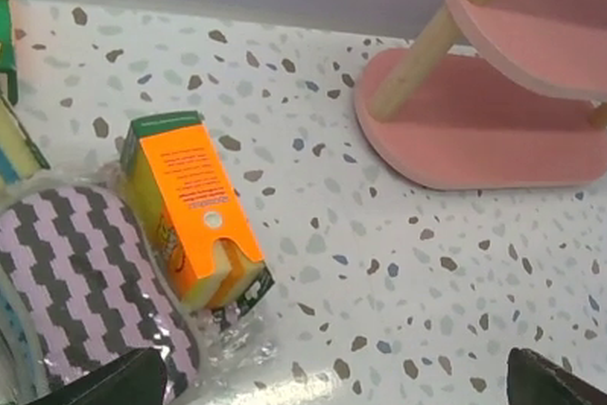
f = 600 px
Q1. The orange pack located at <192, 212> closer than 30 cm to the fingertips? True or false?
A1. true

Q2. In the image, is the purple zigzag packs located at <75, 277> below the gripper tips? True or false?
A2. false

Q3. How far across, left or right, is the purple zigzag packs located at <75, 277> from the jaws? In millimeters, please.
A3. left 154 mm

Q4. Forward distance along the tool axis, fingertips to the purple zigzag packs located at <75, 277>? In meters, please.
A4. approximately 0.133 m

